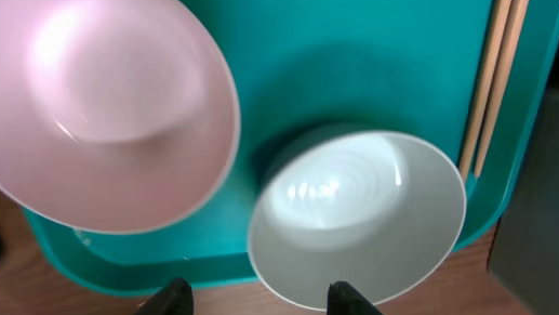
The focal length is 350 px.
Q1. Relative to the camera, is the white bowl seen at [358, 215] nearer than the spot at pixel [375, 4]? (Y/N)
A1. N

